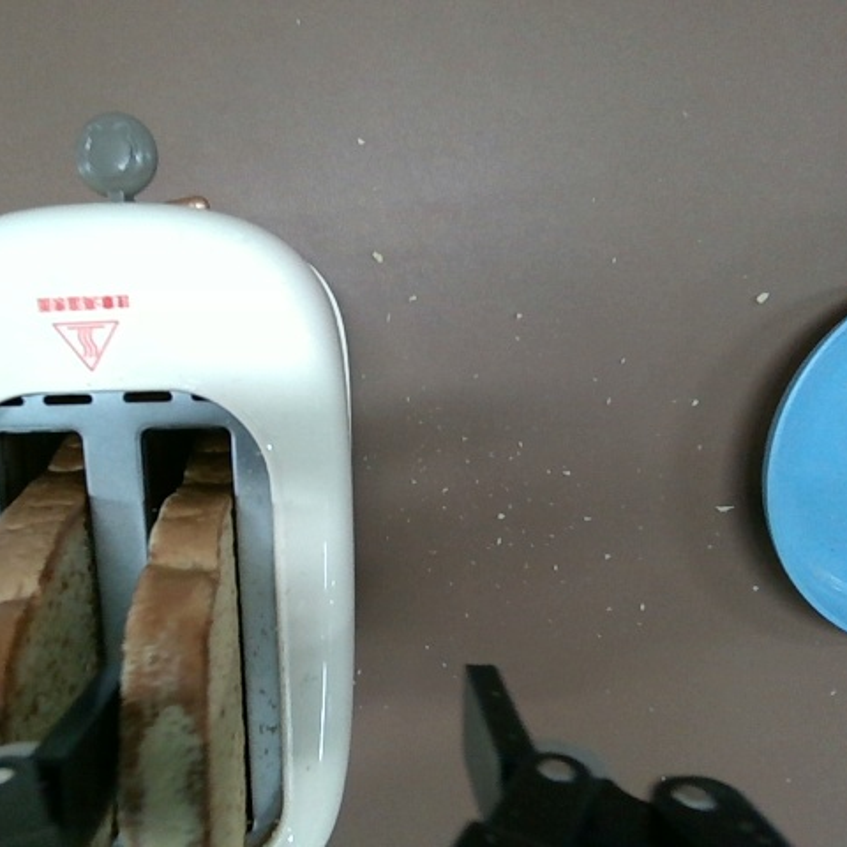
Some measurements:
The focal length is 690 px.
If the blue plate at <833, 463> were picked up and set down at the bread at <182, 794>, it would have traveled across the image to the left.
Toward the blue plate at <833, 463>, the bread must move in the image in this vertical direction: up.
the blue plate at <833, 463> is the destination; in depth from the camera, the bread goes farther
